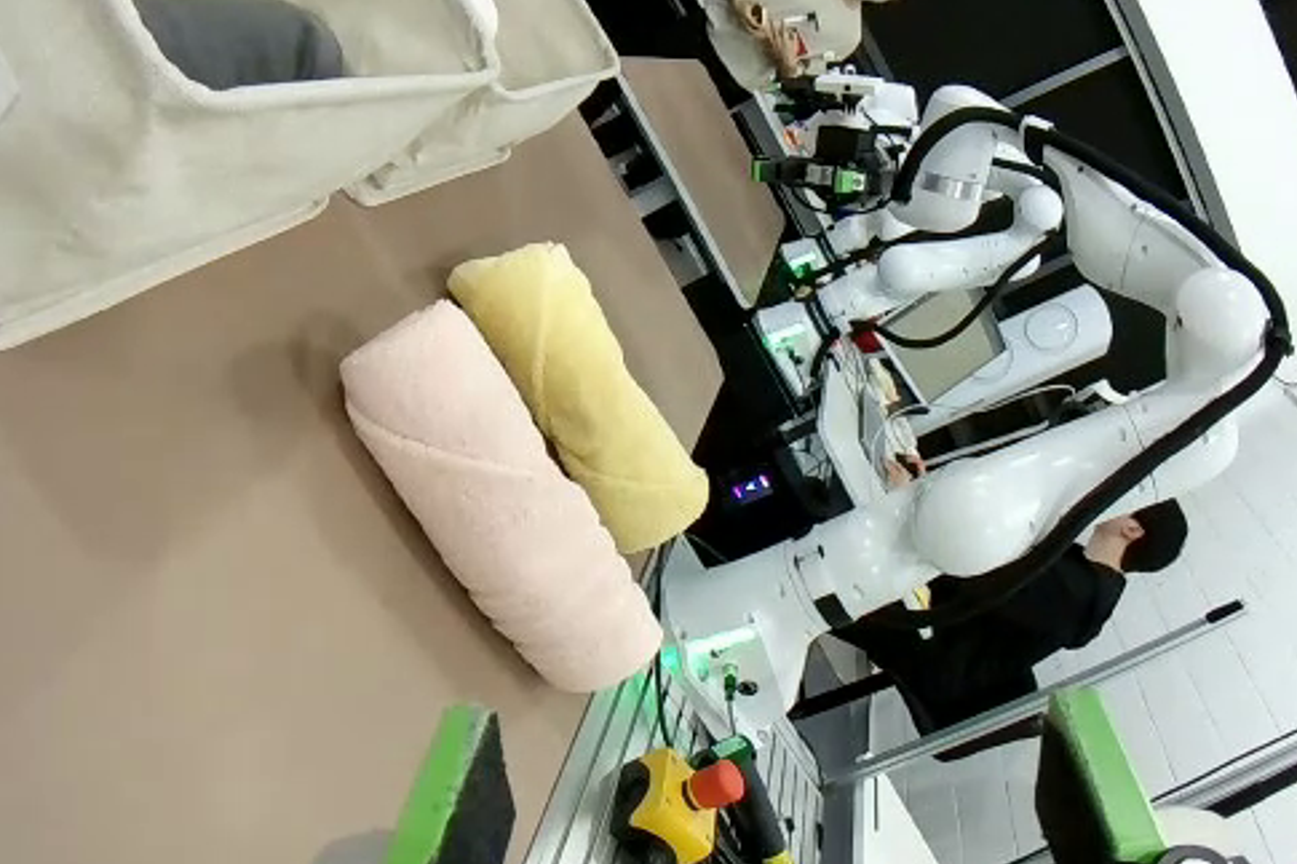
* **longest extent of the towel @ (437, 413) (inches):** 8.3
* **true width of the towel @ (437, 413) (inches):** 2.9
* **viewer distance to the towel @ (437, 413) (inches):** 17.1
